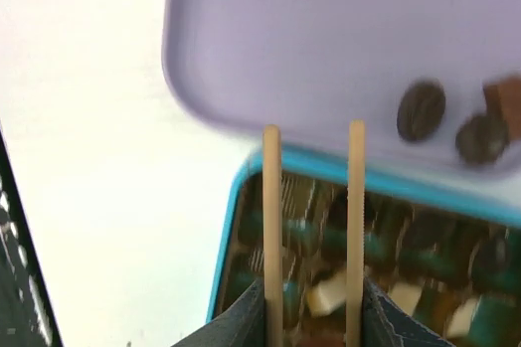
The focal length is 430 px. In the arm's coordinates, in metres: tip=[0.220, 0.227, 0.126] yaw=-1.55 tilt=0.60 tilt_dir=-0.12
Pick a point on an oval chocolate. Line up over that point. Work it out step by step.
Oval chocolate: at (422, 108)
Going straight down, the gripper lands at: (301, 227)
Offset right in the picture ≈ 0.068 m
Offset up in the picture ≈ 0.060 m
Picture right, in the arm's axes = (cos(yaw), sin(yaw)) = (cos(-1.55), sin(-1.55)) = (0.021, -1.000)
Picture up, in the arm's axes = (-sin(yaw), cos(yaw)) = (1.000, 0.021)
Move = offset right · picture right + offset up · picture up = 0.068 · (0.021, -1.000) + 0.060 · (1.000, 0.021) = (0.061, -0.067) m
Goal = tip + move = (0.220, 0.227) + (0.061, -0.067) = (0.281, 0.160) m
Distance to move = √(0.061² + (-0.067)²) = 0.091 m
Already lined up (within 0.02 m)? 0.091 ≥ 0.02, so no
